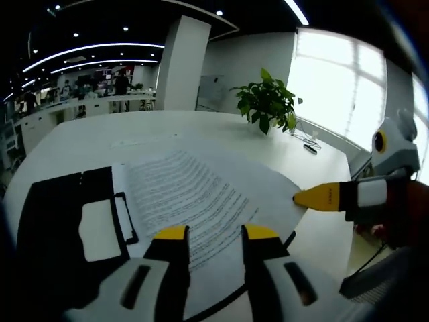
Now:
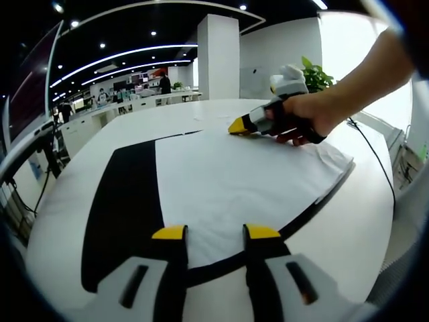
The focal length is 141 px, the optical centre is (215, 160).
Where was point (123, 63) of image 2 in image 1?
[92, 56]
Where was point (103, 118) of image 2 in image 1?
[60, 116]
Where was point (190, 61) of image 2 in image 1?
[157, 62]
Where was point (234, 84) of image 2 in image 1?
[193, 91]
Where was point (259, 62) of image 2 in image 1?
[224, 71]
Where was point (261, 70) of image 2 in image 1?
[222, 79]
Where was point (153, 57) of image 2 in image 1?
[121, 53]
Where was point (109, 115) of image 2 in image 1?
[66, 113]
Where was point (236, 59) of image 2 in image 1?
[199, 66]
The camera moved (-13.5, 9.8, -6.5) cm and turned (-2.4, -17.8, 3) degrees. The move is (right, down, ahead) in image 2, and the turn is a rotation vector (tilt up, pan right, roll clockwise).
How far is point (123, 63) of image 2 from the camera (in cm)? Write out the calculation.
Same point in image 1: (92, 56)
Lens distortion: too large to triangulate
Estimated depth: about 410.7 cm
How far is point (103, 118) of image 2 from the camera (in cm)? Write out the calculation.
Same point in image 1: (60, 116)
Lens distortion: too large to triangulate
Estimated depth: about 206.6 cm
